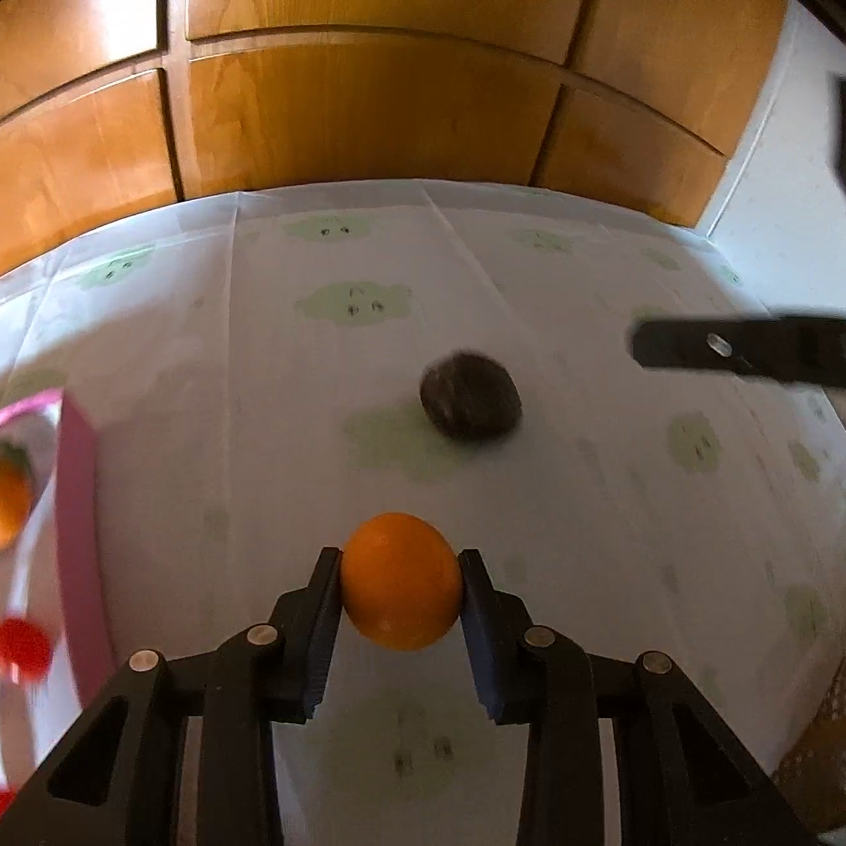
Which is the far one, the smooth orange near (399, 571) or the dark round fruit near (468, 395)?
The dark round fruit.
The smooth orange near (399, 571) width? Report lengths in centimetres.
About 3.2 cm.
